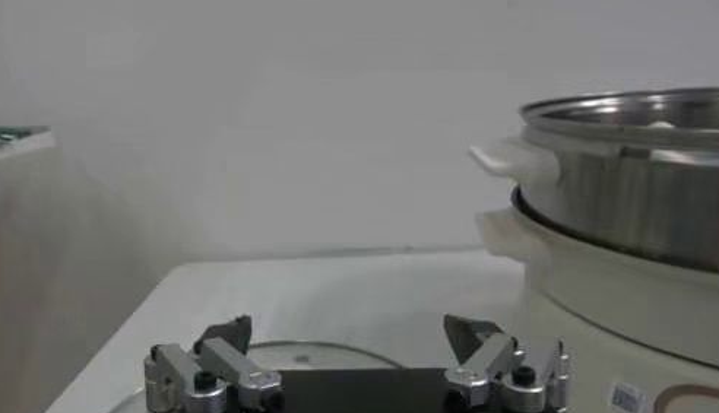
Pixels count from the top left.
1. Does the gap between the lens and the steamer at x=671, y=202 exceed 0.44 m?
Nope
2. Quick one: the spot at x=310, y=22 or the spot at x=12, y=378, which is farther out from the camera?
The spot at x=12, y=378
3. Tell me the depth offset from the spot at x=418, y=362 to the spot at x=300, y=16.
0.17 m
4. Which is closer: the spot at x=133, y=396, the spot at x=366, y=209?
The spot at x=133, y=396
